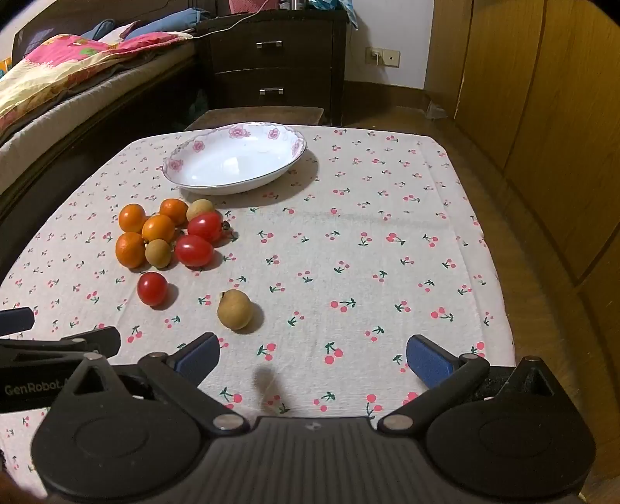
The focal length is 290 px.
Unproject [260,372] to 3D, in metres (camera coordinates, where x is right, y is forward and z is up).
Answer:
(-0.036, 0.191, -0.072)

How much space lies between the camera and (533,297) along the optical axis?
22.04 inches

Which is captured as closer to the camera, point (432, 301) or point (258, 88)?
point (432, 301)

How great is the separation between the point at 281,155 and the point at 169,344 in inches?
10.96

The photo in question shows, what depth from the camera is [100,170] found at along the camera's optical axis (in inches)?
15.53

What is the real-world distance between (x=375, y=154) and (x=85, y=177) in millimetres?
551

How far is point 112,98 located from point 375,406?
2.478 ft

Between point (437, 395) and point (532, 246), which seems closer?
point (437, 395)

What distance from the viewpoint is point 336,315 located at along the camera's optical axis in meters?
0.221

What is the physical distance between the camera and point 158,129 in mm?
699

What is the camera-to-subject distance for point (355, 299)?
0.230m

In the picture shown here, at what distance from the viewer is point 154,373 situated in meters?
0.071

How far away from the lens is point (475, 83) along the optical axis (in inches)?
29.22

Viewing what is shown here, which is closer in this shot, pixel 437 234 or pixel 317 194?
pixel 437 234

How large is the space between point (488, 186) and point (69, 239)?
1.064 meters

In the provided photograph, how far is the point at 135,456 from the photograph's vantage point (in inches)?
1.51

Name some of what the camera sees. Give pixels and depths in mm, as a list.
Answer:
- dark drawer chest [271, 66]: 887 mm
- cherry-print cloth [388, 252]: 262 mm

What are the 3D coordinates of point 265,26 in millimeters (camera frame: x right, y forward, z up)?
(-172, 758, 881)
